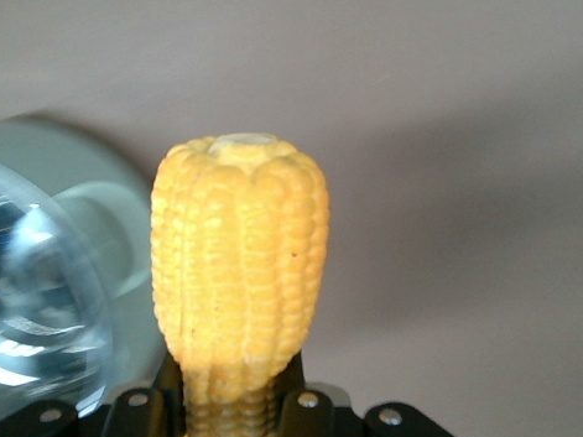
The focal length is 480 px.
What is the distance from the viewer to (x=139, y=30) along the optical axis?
1.178ft

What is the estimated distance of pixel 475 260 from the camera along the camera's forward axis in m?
0.396

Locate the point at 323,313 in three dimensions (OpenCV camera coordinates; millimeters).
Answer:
(27, 81, 416)

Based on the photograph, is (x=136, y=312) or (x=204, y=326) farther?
(x=136, y=312)

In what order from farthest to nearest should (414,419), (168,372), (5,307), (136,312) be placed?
(5,307) > (136,312) > (168,372) > (414,419)

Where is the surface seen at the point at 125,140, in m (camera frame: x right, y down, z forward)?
(-0.136, -0.064, 0.382)

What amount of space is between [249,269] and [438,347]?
0.342m

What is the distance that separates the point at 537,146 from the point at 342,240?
0.544 ft

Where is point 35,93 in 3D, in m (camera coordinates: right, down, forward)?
(-0.210, -0.102, 0.376)

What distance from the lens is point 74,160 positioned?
1.078ft

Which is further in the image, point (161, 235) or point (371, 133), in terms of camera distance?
point (371, 133)

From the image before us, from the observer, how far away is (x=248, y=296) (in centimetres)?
12.2

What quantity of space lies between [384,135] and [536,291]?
0.589 feet

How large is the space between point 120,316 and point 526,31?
34.1cm

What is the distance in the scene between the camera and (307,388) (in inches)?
4.90

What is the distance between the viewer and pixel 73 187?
11.45 inches

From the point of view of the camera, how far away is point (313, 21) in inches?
13.87

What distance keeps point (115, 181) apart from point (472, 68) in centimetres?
27.5

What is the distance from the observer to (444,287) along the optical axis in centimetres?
40.4

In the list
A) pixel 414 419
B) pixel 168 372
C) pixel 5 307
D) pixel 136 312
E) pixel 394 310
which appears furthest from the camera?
pixel 394 310

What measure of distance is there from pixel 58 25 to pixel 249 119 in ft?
0.554

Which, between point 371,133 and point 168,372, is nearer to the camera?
point 168,372

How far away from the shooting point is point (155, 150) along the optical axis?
0.383 m
